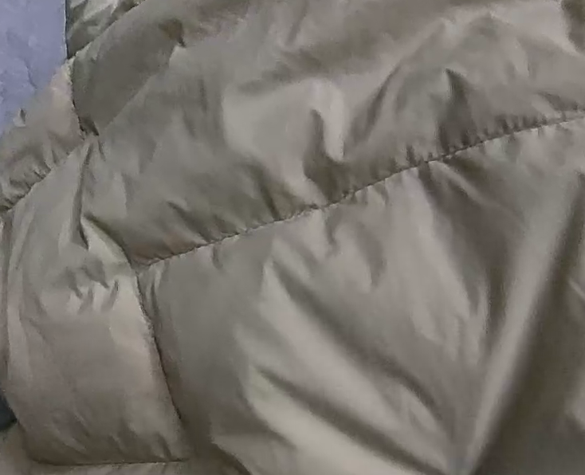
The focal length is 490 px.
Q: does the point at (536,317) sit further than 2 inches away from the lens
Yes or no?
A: yes
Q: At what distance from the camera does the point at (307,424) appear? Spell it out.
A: four inches
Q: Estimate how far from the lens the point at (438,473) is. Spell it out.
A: four inches
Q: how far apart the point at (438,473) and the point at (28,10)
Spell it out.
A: fifteen inches
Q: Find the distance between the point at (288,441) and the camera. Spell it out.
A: four inches
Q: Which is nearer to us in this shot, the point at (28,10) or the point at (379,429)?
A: the point at (379,429)
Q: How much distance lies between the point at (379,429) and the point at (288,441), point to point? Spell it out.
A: one inch
